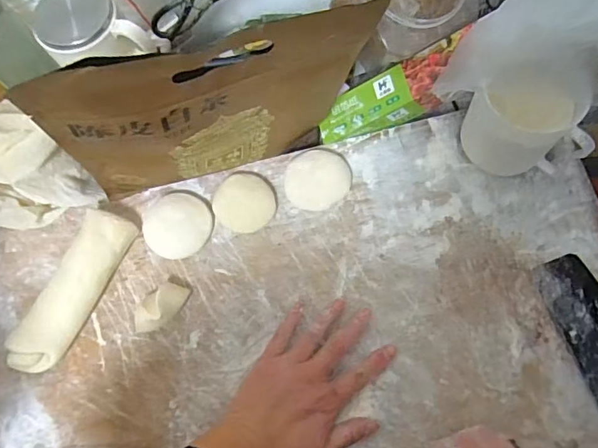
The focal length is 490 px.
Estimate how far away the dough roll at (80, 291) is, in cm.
47.9
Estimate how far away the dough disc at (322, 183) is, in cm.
51.6
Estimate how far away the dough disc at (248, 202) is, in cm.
52.1
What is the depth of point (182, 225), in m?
0.502
